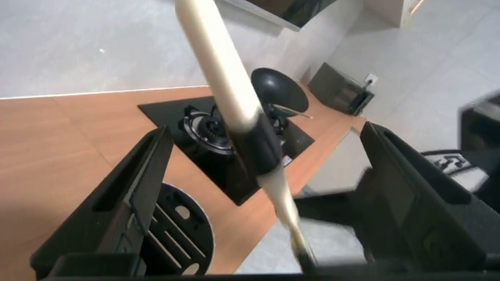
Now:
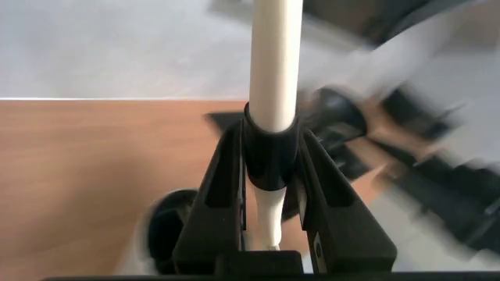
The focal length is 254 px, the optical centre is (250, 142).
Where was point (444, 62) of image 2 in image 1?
[355, 42]
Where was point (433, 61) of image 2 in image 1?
[346, 42]
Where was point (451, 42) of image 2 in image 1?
[359, 24]
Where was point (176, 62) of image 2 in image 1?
[89, 49]
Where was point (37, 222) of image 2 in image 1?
out of view
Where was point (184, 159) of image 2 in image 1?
[116, 158]
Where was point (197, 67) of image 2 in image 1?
[116, 54]
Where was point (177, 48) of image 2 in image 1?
[87, 30]
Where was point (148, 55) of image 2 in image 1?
[50, 40]
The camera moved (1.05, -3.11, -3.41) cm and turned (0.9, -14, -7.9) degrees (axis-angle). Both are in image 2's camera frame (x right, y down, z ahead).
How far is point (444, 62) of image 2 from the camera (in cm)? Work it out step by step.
In image 1: (355, 42)
Lens distortion: small
Without the rotation = (355, 42) rotated by (-0.9, 14, 7.9) degrees = (452, 54)
Shift in x = 452 - 444 = 8 px, too small to triangulate
Depth by eye: about 150.6 cm
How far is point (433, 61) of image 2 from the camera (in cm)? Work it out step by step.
In image 1: (346, 42)
Lens distortion: small
Without the rotation = (346, 42) rotated by (-0.9, 14, 7.9) degrees = (440, 53)
Shift in y = 53 - 61 = -8 px, too small to triangulate
Depth by eye: about 155.0 cm
